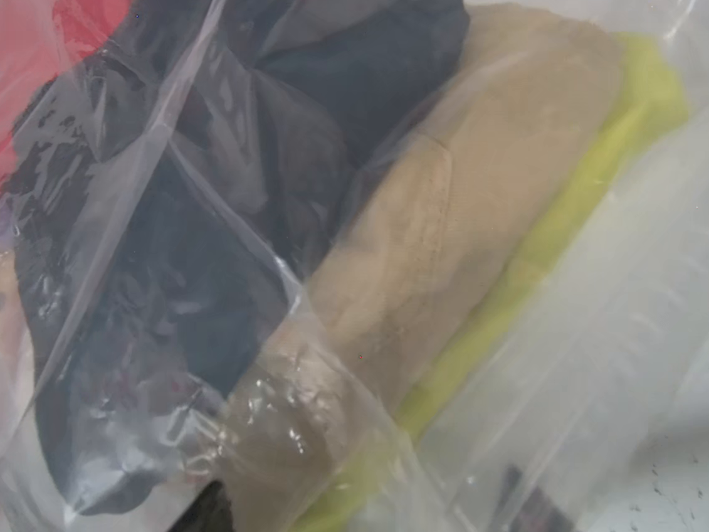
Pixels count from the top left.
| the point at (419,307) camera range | 6.4 inches. |
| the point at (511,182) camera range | 6.2 inches. |
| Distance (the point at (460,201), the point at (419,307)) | 1.6 inches. |
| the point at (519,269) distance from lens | 6.7 inches. |
